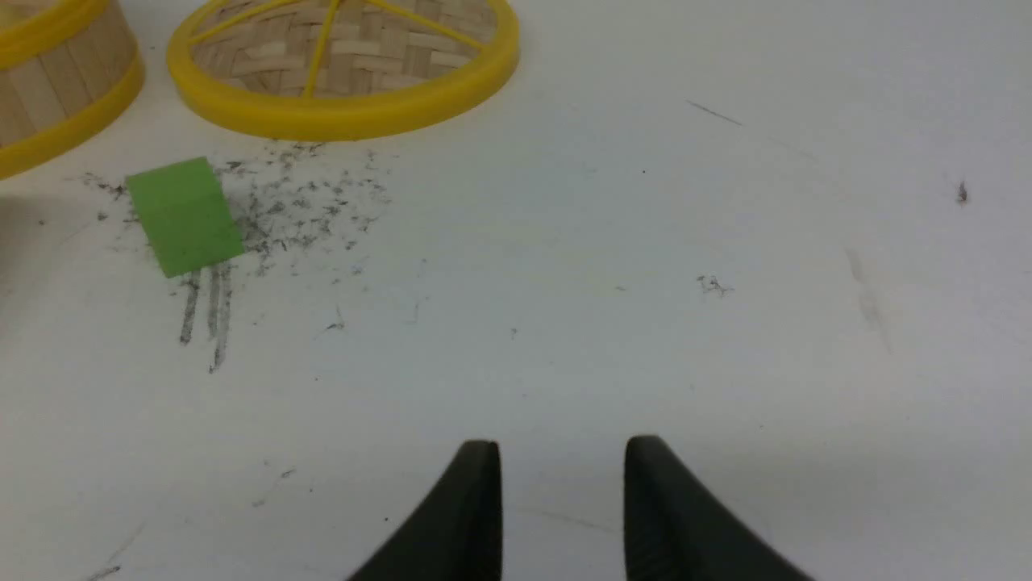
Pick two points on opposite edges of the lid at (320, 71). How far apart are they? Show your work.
Real size: about 20.4 cm
Edges: (169, 71), (513, 71)
Size in pixels = 513 - 169 = 344 px
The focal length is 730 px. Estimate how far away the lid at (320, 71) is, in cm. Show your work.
Distance = focal length * real size / size in pixels = 730 * 20.4 / 344 = 43.3 cm
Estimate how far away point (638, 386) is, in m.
0.277
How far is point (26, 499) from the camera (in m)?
0.243
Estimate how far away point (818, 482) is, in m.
0.246
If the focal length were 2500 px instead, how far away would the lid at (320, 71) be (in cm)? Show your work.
Distance = focal length * real size / size in pixels = 2500 * 20.4 / 344 = 148.3 cm
